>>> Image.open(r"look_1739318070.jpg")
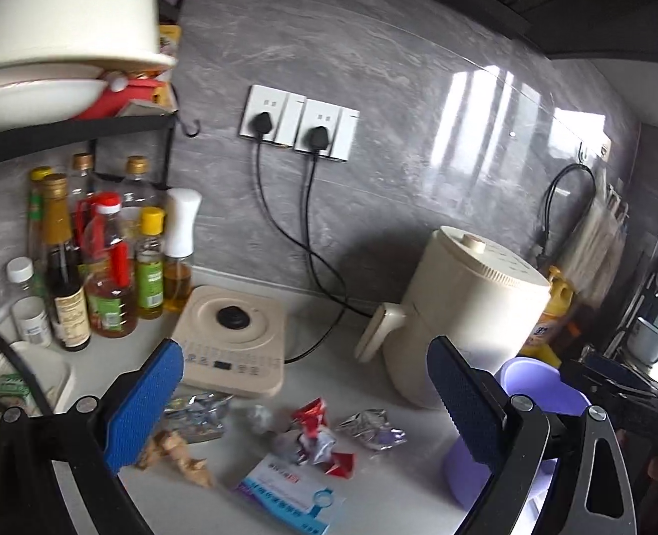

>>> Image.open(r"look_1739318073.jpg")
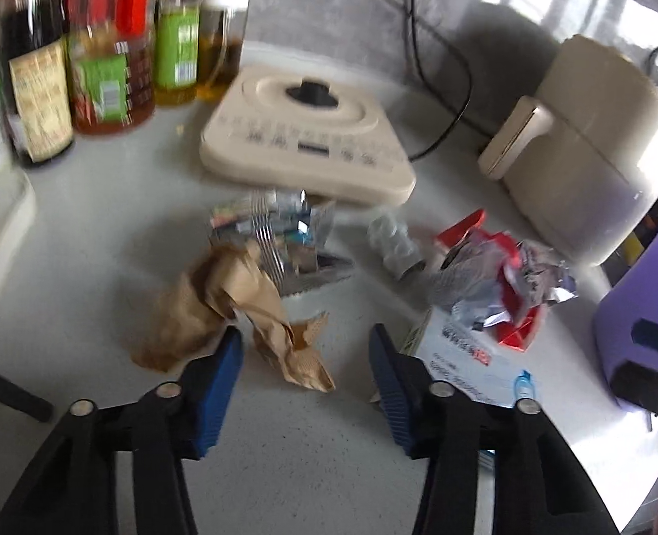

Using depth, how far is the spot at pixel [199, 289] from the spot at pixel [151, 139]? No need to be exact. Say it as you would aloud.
nineteen centimetres
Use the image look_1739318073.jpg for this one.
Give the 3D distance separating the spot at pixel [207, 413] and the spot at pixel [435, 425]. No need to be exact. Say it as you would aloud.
six centimetres
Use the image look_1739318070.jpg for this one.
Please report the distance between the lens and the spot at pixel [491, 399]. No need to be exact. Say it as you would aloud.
seven centimetres
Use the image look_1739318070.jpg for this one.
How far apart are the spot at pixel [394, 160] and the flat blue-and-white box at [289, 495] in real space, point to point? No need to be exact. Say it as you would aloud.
fifty centimetres
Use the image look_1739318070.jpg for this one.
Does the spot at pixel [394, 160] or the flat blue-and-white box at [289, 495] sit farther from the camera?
the spot at pixel [394, 160]
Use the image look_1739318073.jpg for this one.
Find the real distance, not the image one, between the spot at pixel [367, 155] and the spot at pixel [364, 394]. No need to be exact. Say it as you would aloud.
eighteen centimetres
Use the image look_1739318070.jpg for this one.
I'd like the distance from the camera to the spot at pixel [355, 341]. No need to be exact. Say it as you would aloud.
fifty-seven centimetres
